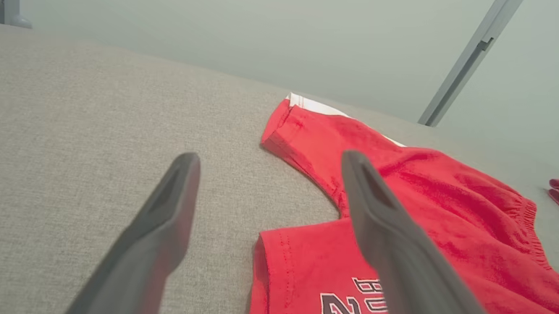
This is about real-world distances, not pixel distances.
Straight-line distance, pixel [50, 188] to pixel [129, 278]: 21.2 cm.
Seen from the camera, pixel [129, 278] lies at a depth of 6.7 cm.
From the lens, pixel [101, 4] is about 65.3 cm away.
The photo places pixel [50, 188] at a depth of 23.8 cm.
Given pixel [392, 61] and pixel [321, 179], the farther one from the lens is pixel [392, 61].
